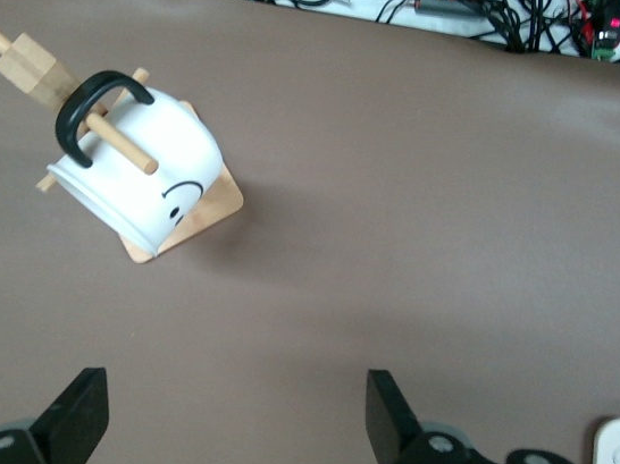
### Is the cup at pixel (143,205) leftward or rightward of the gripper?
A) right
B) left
B

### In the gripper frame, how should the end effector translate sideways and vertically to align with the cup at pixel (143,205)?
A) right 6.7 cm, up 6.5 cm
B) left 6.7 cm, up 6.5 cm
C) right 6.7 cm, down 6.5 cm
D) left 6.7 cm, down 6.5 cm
B

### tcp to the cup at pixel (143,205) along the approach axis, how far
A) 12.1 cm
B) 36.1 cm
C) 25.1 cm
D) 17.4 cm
A

